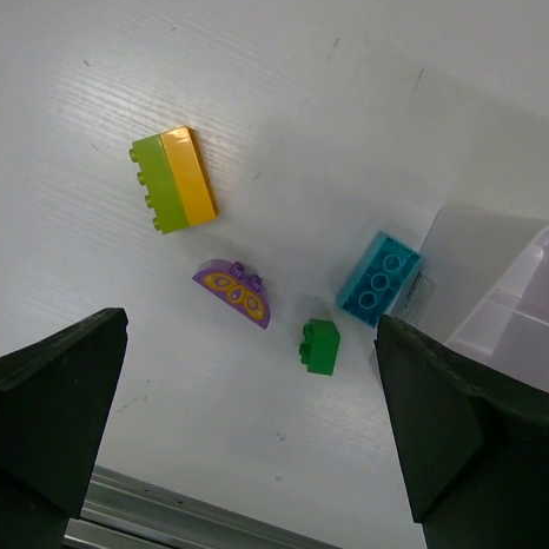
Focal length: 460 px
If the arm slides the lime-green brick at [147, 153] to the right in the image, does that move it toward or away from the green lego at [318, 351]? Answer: toward
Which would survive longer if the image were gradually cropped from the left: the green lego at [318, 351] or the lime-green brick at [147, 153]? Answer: the green lego
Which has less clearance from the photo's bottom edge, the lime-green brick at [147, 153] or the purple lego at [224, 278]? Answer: the purple lego
